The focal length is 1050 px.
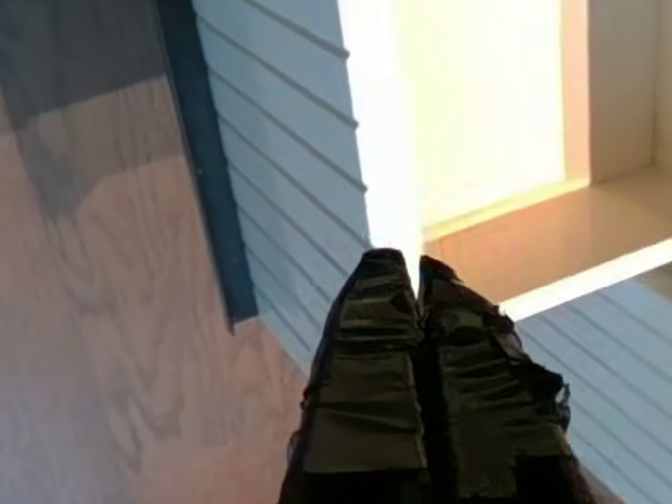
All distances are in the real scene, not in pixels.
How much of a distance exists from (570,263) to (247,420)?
45.4 cm

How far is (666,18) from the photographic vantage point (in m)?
0.497

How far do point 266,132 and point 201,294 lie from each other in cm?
41.4

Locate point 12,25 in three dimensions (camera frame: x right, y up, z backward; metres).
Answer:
(-0.200, 0.139, -0.665)

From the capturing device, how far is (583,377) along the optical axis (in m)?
0.568

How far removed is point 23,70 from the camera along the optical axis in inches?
26.69

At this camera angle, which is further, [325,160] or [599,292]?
[599,292]

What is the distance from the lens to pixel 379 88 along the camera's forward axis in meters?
0.312

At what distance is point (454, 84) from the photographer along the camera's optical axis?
47.3 centimetres

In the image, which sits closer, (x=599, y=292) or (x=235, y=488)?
(x=599, y=292)

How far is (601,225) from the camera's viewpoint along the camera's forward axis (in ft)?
1.613

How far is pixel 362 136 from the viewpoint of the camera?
31.7 cm

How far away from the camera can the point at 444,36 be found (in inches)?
18.15

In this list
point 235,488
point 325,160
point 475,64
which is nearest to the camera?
point 325,160

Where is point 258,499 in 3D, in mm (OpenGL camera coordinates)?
(-67, -216, -903)

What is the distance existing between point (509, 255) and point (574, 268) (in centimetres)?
3.0

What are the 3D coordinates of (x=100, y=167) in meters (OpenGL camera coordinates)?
(-0.161, 0.057, -0.726)

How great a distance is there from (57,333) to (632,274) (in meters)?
0.443

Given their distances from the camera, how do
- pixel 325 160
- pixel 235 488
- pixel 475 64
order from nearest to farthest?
1. pixel 325 160
2. pixel 475 64
3. pixel 235 488

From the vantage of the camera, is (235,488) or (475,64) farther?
(235,488)

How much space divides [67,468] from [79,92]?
296mm

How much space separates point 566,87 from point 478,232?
0.256ft

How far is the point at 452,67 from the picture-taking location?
0.468 metres
